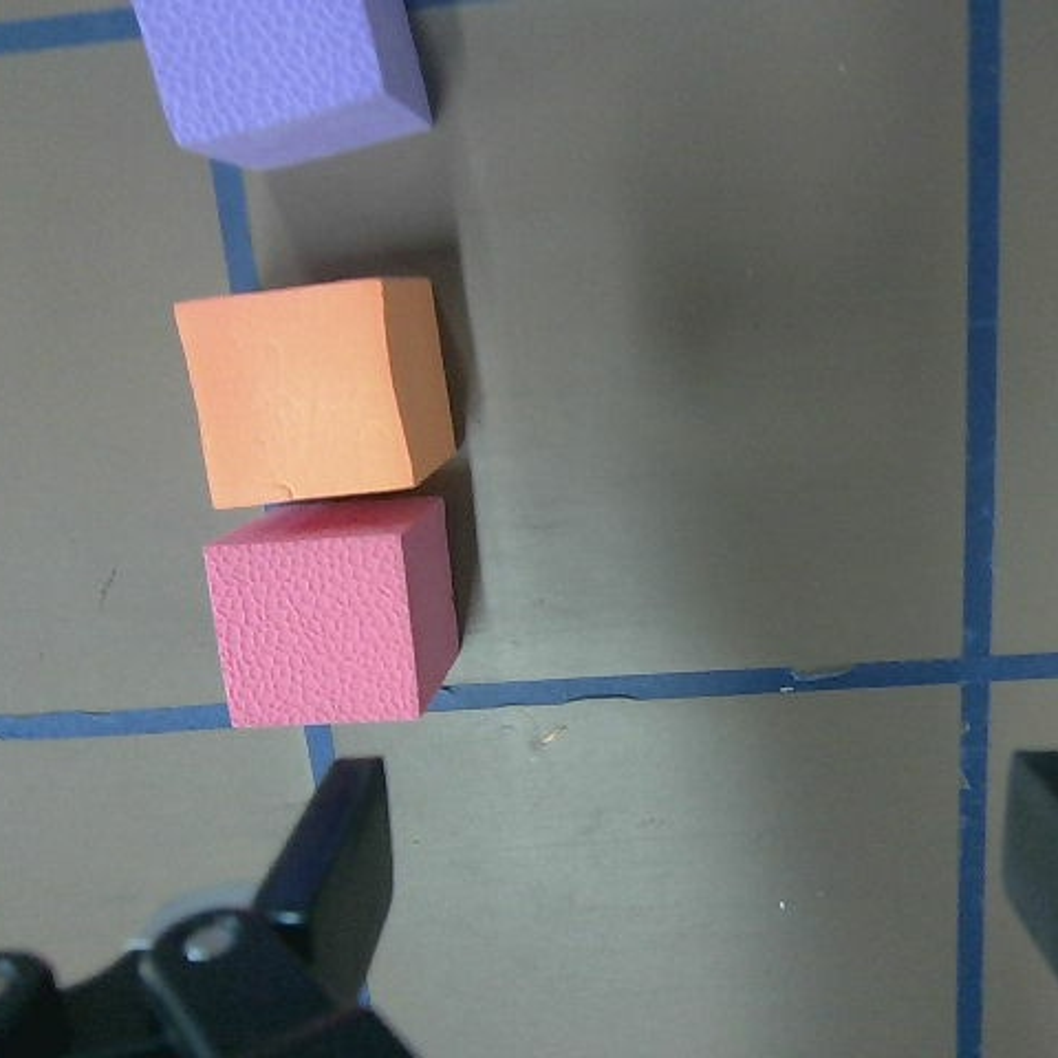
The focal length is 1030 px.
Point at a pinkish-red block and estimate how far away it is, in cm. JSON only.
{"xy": [331, 594], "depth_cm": 31.3}
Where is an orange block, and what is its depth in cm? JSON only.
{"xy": [318, 380], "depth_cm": 29.4}
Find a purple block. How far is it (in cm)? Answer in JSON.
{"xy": [267, 82], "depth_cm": 26.8}
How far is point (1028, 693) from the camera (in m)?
0.368
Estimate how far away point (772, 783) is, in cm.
38.3
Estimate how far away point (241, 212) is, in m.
0.342
